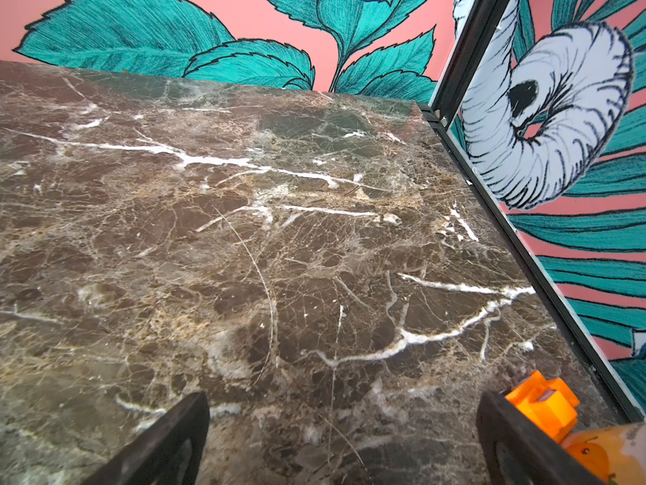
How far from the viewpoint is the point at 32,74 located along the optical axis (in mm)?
304

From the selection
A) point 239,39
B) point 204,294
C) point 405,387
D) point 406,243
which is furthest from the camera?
point 239,39

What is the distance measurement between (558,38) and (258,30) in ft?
1.105

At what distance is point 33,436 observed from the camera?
0.130 metres

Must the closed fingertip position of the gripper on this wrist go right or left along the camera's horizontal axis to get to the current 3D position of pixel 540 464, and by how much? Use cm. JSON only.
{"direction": "right", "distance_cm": 4.4}

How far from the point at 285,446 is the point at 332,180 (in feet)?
0.661

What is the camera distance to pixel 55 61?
349 mm

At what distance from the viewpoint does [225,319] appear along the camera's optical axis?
0.172 metres

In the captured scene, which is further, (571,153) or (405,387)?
(571,153)

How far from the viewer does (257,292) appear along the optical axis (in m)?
0.185

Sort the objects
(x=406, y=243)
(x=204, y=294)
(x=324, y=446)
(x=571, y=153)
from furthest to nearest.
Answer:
1. (x=571, y=153)
2. (x=406, y=243)
3. (x=204, y=294)
4. (x=324, y=446)

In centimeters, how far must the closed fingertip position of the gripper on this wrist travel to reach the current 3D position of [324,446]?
6.4

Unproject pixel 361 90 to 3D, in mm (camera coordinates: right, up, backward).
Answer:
(60, 215, -417)

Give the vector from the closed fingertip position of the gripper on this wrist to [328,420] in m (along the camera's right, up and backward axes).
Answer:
(-0.002, -0.037, -0.052)

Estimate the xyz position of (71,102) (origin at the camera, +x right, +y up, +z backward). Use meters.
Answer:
(-0.241, 0.126, -0.284)

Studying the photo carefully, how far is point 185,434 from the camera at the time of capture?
0.267 feet

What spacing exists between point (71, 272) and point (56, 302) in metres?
0.019

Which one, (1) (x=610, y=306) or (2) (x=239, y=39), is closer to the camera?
(1) (x=610, y=306)

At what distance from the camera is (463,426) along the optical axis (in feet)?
0.487

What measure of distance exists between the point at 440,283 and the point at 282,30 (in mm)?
347

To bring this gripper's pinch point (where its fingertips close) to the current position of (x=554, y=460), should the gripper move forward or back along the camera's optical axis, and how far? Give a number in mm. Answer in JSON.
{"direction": "back", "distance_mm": 36}

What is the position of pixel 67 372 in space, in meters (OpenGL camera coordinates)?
(-0.131, -0.063, -0.147)

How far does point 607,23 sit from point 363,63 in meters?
0.257

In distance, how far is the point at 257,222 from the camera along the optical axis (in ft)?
0.727

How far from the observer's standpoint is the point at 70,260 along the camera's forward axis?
18.5 centimetres

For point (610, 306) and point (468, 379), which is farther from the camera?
point (610, 306)

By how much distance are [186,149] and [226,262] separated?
0.128m
